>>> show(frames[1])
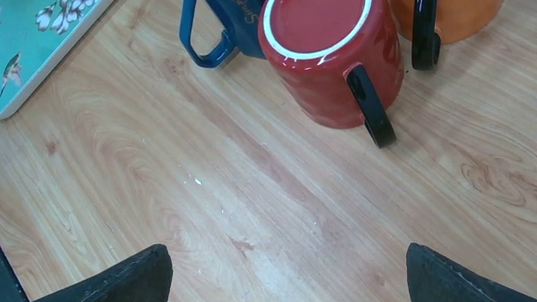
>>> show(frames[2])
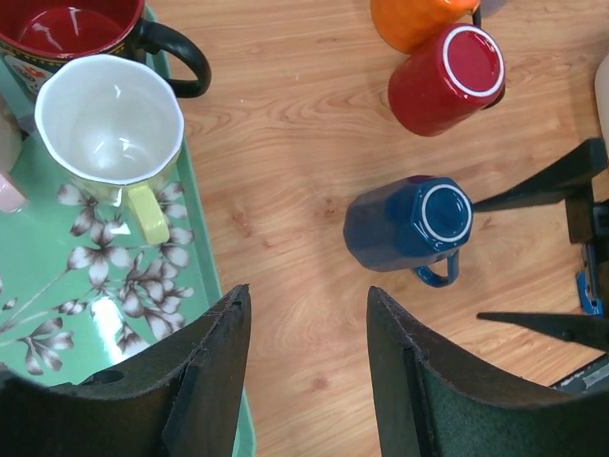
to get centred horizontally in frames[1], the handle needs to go left.
